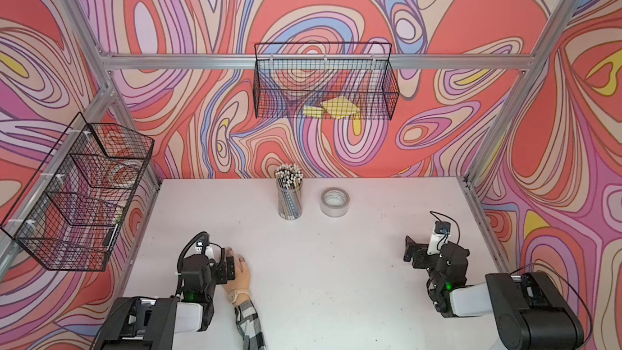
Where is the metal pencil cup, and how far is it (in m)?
(290, 179), 0.985 m
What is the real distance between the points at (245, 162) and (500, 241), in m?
0.923
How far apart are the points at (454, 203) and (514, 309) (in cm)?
72.1
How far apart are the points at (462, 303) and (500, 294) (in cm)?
17.3
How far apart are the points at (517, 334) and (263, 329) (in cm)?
59.2
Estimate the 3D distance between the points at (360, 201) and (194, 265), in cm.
62.9
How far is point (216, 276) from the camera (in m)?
0.846
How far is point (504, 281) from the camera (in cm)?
53.6
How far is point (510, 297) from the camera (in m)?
0.515
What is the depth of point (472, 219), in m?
1.122
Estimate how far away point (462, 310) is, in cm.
68.4
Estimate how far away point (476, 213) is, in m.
1.157
